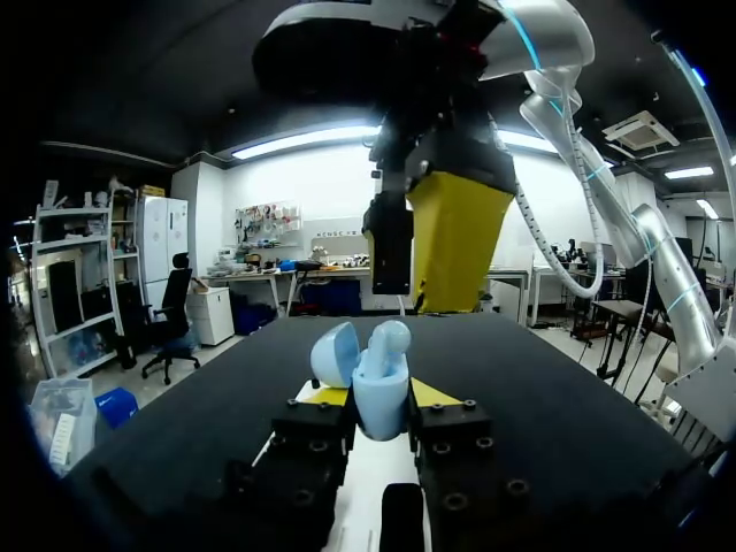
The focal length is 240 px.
the light blue earbud case near (380, 397) observed depth:
0.3 ft.
direct distance the light blue earbud case near (380, 397)–the spot at pixel (199, 322):
9.6 ft.
distant one of the spot at pixel (200, 283), the spot at pixel (304, 384):
The spot at pixel (200, 283).
